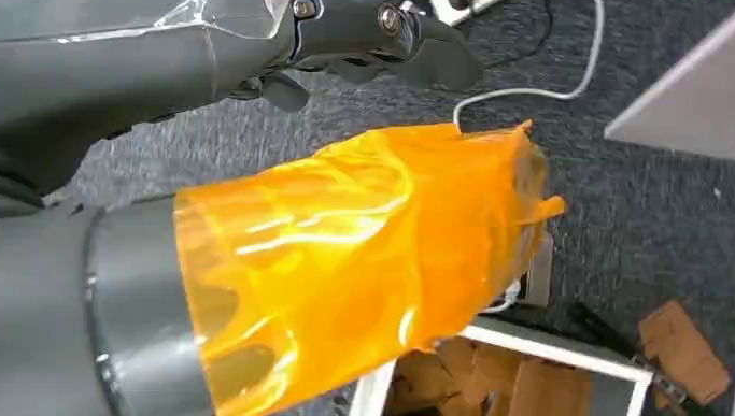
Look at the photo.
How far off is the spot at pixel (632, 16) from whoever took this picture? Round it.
66cm.
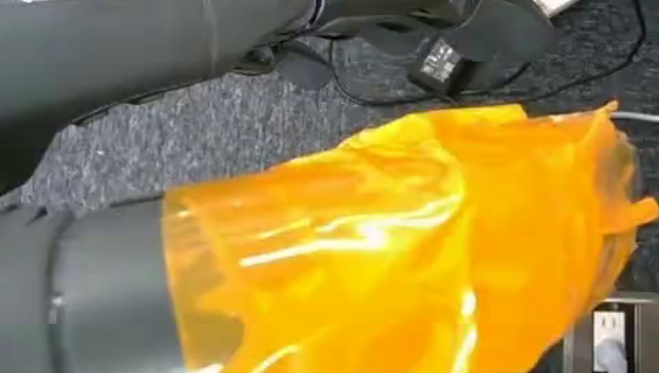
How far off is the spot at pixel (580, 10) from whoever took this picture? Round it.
65cm.
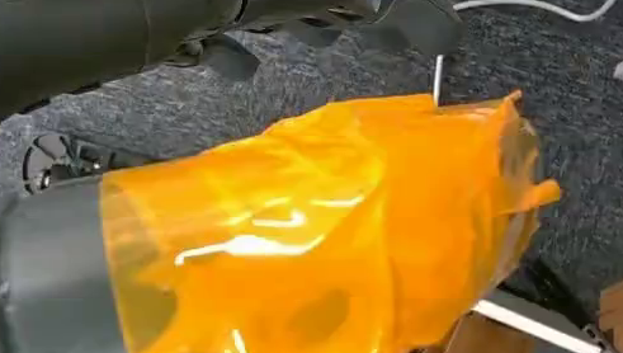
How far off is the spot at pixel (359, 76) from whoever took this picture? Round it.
63cm.
